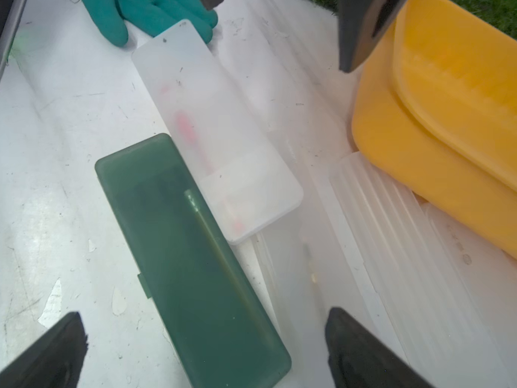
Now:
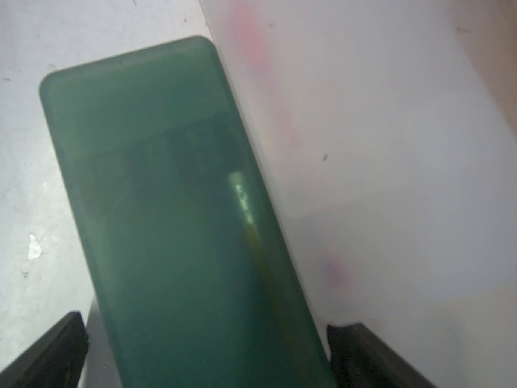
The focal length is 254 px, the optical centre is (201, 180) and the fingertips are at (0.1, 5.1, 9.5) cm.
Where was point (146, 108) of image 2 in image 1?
[140, 168]
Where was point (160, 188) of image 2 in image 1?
[152, 205]
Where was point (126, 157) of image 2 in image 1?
[134, 193]
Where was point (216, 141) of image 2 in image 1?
[174, 178]
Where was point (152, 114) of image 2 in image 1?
[144, 171]
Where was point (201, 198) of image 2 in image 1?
[170, 205]
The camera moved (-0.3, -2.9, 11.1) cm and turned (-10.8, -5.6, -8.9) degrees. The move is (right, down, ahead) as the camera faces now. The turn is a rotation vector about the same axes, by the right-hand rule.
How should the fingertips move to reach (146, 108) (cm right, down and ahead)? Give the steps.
In image 1: (140, 168)
Lens distortion: small
Corrected for the turn = (140, 168) rotated by (10.8, 5.6, 8.9) degrees = (171, 112)
Disparity in x = 171 - 146 = 25 px
Pixels from centre = 171 - 201 = -30 px
Depth = (focal length · move right - pixels from centre · move ahead) / disparity = (254 · (-0.3) - (-30) · 11.1) / 25 = (-76.2 - (-333)) / 25 = 256.8 / 25 = 10.3 cm
Right of the camera ≈ -2.3 cm
Down from the camera ≈ -2.7 cm
Offset = (right, down, depth) - fingertips = (-2.3, -2.7, 10.3) - (0.1, 5.1, 9.5) = (-2.4, -7.8, 0.8) cm
Between the fingers? no
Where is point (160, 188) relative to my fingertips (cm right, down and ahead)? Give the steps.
In image 1: (152, 205)
Lens distortion: small
Corrected for the turn = (152, 205) rotated by (10.8, 5.6, 8.9) degrees = (178, 151)
Disparity in y = 151 - 188 = -37 px
Pixels from centre = 151 - 180 = -29 px
Depth = (focal length · move down - pixels from centre · move ahead) / disparity = (254 · (-2.9) - (-29) · 11.1) / (-37) = (-736.6 - (-321.9)) / (-37) = -414.7 / (-37) = 11.2 cm
Right of the camera = (x - centre x) · depth / focal length = (160 - 201) · 11.2 / 254 = -1.8 cm
Down from the camera = (y - centre y) · depth / focal length = (188 - 180) · 11.2 / 254 = 0.4 cm
Offset = (right, down, depth) - fingertips = (-1.8, 0.4, 11.2) - (0.1, 5.1, 9.5) = (-1.9, -4.7, 1.7) cm
Between the fingers? no
